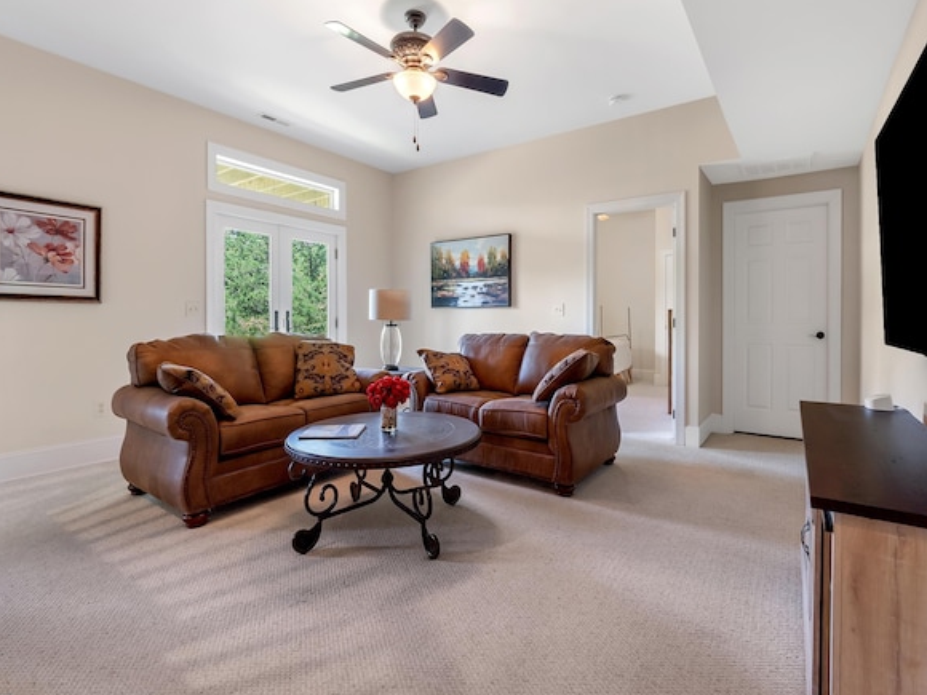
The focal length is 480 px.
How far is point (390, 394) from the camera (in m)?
2.488
